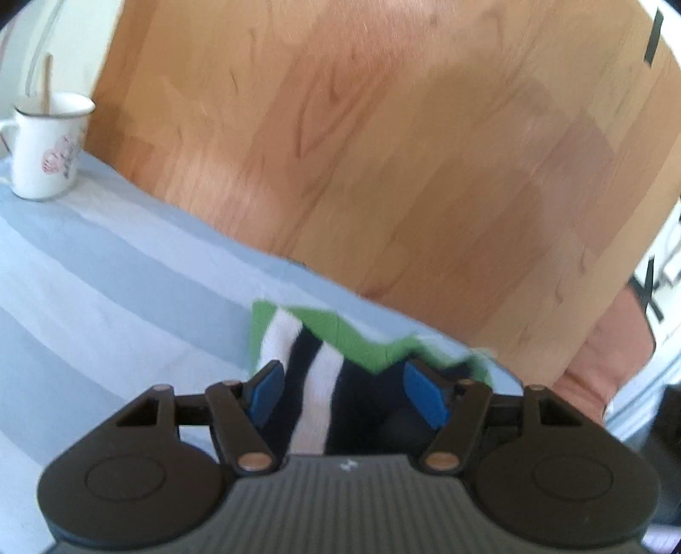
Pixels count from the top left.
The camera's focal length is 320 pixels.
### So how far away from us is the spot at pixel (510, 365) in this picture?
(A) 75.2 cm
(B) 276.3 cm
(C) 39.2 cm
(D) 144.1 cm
(C)

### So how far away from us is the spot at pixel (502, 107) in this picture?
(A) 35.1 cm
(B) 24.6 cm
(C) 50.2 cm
(B)

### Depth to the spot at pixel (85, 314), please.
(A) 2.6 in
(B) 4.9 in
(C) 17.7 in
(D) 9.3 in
(B)

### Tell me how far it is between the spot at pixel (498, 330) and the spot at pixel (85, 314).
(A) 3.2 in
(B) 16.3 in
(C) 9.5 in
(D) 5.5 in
(B)

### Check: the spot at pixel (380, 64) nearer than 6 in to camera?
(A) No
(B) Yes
(A)

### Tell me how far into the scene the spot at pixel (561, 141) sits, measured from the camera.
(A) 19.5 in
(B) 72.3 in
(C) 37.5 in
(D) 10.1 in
(D)

